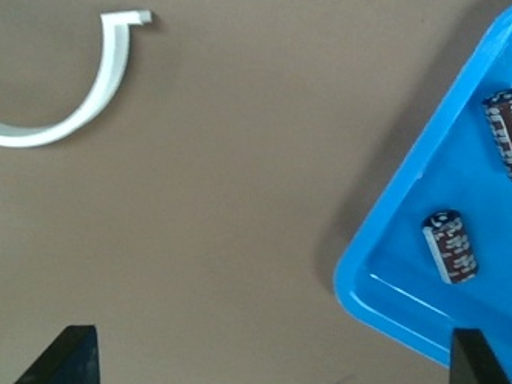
### Estimate the gripper-frame move that brings the fingertips to the white curved clip seen at (x=11, y=134). A rough figure will do. Write numbers in words.
left by twenty-one centimetres, up by four centimetres, forward by twenty-seven centimetres

### From the jaws, how far left or right is the tray seen at (x=383, y=284)? A rough figure will do. Write numbers in words.
right by six centimetres

### Along the approach axis only, how far from the fingertips to the tray seen at (x=383, y=284)? A rough figure will do. Write numbers in words.
twenty-nine centimetres

